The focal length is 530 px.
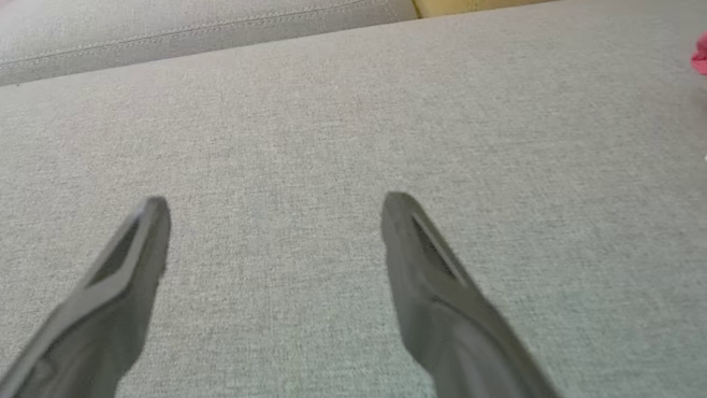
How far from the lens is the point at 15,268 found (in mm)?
207

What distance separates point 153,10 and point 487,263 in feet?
1.685

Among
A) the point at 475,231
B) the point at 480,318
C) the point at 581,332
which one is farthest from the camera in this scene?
the point at 475,231

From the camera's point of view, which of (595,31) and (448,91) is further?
(595,31)

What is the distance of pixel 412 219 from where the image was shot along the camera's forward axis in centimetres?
10.1

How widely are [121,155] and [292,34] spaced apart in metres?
0.345

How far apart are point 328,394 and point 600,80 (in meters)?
0.221

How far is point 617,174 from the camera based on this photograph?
0.232 metres

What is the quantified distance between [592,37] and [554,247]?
0.628 feet

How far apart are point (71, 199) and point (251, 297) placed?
11.6cm

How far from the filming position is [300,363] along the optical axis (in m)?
0.172

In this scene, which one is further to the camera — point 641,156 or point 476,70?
point 476,70

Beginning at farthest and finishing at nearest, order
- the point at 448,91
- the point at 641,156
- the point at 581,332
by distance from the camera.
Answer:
the point at 448,91
the point at 641,156
the point at 581,332

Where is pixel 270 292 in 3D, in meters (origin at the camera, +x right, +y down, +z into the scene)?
(-0.031, 0.034, 0.192)

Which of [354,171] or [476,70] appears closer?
[354,171]

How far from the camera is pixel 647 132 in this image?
0.252 metres

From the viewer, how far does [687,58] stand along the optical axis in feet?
1.002

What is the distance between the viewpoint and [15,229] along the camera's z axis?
225 millimetres

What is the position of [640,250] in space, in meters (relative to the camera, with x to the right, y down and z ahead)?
(0.098, 0.017, 0.201)

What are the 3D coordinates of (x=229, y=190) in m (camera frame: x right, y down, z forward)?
(-0.056, -0.003, 0.235)

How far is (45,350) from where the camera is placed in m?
0.066

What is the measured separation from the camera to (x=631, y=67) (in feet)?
0.990

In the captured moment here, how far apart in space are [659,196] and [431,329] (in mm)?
173
